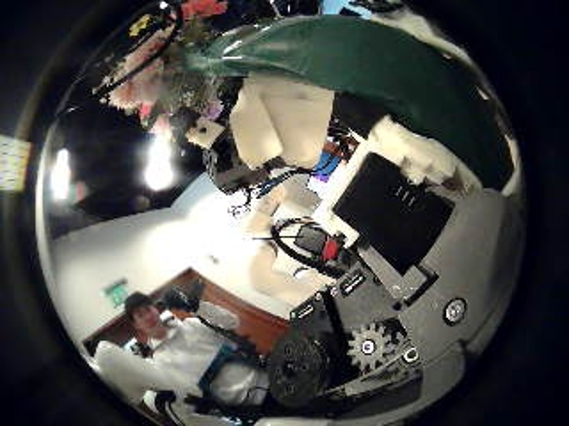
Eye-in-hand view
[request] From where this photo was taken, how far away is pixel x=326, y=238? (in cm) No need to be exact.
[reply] ~218 cm.
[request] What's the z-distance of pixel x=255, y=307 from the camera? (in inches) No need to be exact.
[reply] ~50 in.
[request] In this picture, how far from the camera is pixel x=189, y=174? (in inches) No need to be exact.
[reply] ~97 in.
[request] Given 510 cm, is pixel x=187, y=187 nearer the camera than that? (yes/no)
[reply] Yes.
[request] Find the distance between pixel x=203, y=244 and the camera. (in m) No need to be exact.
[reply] ~1.73 m.
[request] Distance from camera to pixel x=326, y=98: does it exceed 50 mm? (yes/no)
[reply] Yes.
